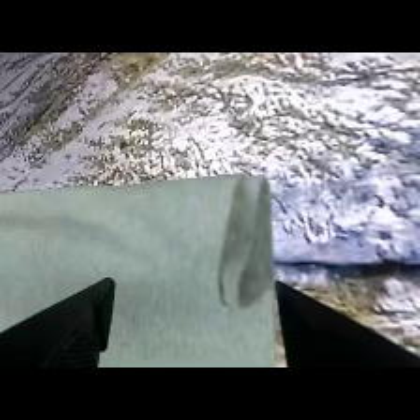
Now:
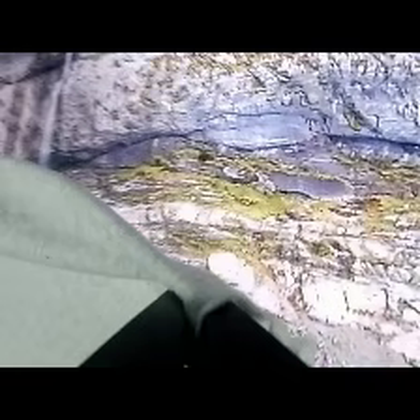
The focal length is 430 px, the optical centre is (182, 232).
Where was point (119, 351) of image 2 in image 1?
on the gripper
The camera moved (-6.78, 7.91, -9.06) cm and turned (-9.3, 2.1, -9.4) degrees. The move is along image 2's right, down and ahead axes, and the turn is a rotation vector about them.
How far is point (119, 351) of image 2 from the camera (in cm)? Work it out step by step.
Same point in image 1: it moves with the camera, so can't triangulate
Depth by eye ≈ 12.9 cm
